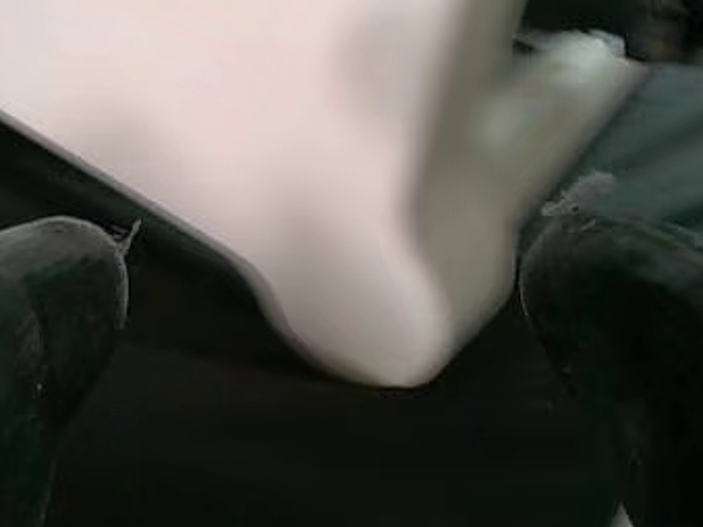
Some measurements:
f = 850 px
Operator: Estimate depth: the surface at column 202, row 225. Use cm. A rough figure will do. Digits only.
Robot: 23
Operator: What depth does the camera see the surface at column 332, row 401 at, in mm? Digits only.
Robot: 220
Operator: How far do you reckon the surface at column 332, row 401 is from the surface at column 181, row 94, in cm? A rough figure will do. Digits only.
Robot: 9
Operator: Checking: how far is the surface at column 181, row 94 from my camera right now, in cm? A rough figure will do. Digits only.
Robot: 21
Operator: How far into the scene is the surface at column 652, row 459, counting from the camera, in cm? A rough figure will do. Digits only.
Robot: 8
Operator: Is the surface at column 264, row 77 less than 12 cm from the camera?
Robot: No
